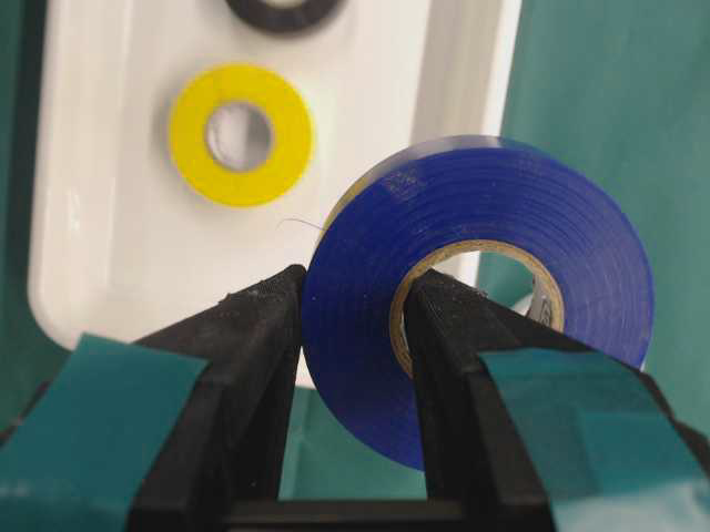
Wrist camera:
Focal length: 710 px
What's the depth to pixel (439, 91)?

about 36.9cm

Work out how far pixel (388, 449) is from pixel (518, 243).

about 4.8cm

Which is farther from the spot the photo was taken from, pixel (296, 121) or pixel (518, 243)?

pixel (296, 121)

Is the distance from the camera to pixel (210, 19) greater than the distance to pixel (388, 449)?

yes

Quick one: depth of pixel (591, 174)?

about 37.1cm

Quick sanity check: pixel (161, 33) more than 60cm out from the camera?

no

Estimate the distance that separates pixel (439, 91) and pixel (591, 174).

about 9.1cm

